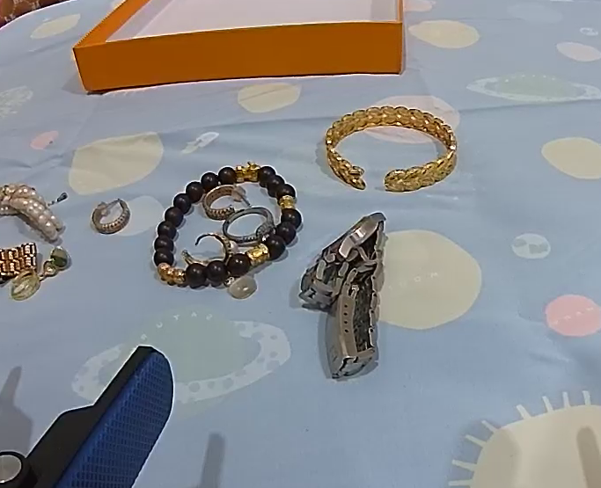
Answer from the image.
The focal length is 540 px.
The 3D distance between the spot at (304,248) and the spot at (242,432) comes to 8cm.
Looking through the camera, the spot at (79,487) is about 8cm away.
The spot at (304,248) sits 20cm from the camera.
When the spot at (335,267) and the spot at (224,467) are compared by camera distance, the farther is the spot at (335,267).
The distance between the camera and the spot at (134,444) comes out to 10cm.
